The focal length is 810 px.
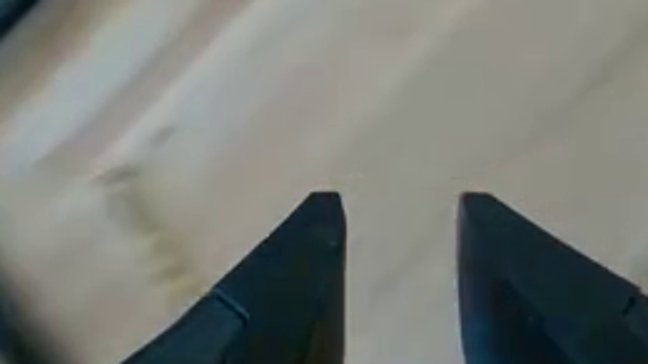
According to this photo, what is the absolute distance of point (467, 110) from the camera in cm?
38.3

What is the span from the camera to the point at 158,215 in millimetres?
418

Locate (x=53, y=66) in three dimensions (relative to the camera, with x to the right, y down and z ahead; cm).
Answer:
(-15.0, -6.4, 44.4)

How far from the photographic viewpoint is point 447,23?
389 millimetres

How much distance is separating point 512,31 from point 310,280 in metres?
0.326

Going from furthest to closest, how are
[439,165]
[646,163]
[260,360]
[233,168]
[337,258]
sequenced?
[233,168] → [439,165] → [646,163] → [337,258] → [260,360]

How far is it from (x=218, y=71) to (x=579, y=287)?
0.356 m

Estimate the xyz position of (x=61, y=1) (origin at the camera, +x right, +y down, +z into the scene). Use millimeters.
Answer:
(-148, -102, 448)

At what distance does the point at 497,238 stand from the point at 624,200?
0.293m

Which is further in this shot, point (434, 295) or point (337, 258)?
point (434, 295)

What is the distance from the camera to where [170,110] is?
42.3cm

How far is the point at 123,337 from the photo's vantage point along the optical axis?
1.364 feet

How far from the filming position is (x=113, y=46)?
17.18 inches

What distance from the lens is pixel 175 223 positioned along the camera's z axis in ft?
1.363

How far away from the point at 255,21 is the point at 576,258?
34.9cm

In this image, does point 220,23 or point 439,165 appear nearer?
point 439,165

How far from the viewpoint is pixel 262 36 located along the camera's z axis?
0.414m

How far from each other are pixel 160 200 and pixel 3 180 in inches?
3.76

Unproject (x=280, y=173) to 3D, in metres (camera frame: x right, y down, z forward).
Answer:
(-0.022, -0.005, 0.403)

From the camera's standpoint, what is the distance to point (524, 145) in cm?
37.4

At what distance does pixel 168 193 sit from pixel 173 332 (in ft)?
1.170

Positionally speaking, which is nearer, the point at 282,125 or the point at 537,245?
the point at 537,245

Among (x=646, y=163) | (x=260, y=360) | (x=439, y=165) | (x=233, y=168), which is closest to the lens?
(x=260, y=360)
